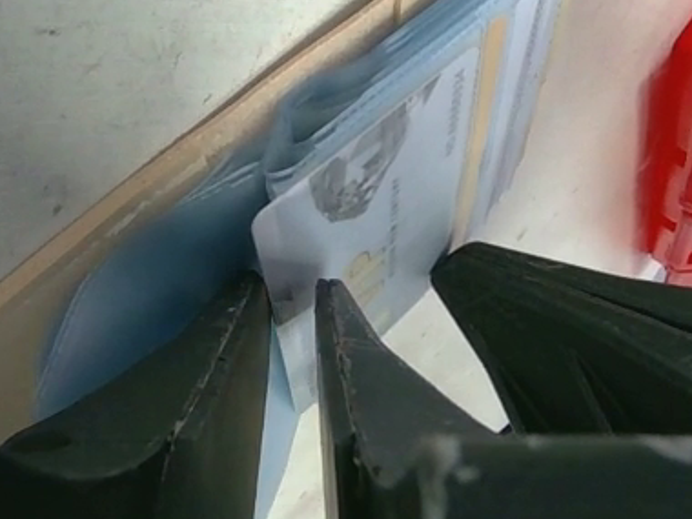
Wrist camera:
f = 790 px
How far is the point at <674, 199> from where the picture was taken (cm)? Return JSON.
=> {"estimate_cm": 42.0}
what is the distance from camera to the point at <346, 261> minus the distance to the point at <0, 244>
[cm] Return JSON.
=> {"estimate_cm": 6.0}
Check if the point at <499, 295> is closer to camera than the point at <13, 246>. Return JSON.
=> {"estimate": false}
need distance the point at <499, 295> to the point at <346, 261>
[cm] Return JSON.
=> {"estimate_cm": 5.0}
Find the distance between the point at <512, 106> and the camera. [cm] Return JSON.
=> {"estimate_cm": 18.4}
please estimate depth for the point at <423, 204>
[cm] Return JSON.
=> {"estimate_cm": 17.5}
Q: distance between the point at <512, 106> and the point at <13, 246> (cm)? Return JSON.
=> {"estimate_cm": 12.1}
